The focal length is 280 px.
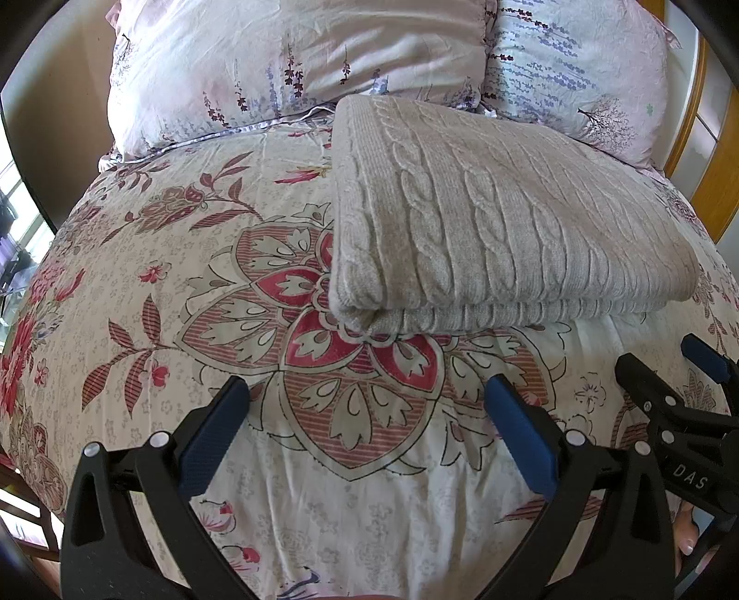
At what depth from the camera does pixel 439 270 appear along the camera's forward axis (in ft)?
0.339

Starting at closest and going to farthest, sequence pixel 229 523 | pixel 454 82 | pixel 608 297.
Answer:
pixel 229 523
pixel 608 297
pixel 454 82

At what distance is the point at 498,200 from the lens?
0.352ft

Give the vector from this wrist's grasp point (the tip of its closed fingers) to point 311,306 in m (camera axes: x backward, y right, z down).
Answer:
(-0.006, -0.027, -0.032)

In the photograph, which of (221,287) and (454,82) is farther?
(454,82)

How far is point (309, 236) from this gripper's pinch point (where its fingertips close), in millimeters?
89

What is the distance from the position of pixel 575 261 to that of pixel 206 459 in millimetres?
160

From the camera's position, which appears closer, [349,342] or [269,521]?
[269,521]

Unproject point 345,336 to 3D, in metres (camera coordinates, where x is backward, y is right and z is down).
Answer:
(-0.127, -0.010, 0.016)

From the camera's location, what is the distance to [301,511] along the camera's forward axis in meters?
0.083

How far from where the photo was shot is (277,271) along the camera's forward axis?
0.492 feet

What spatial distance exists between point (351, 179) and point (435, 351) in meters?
0.083

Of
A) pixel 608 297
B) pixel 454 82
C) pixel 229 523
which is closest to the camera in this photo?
pixel 229 523

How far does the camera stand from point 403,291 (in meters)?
0.101

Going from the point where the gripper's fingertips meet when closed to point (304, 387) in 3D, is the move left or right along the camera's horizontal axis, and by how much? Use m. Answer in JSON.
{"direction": "left", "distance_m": 0.026}

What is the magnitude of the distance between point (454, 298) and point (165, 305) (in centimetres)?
15.6

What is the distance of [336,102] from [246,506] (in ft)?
1.221

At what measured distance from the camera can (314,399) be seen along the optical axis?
0.110 m

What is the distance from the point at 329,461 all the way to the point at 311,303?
0.074m

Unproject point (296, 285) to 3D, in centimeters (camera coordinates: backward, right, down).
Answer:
(-14.4, -3.7, -0.9)

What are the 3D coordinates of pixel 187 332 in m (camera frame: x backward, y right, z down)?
(-0.128, -0.095, 0.016)

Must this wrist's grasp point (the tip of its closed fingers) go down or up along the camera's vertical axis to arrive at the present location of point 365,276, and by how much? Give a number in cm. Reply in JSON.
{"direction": "up", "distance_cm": 4.3}

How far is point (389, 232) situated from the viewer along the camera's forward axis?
0.103m

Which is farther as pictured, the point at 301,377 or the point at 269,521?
the point at 301,377

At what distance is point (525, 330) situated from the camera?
12.7 cm

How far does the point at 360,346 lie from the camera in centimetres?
12.4

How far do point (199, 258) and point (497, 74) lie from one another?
1.375 feet
